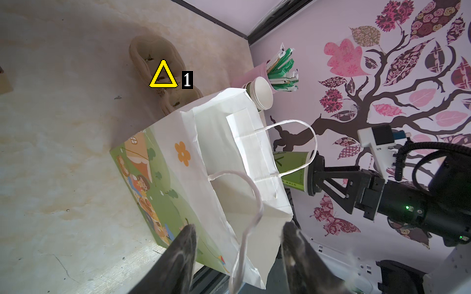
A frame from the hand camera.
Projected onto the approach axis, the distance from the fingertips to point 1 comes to three hundred seventy millimetres.
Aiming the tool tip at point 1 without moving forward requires one hundred seventy-eight millimetres left and forty-three millimetres up.
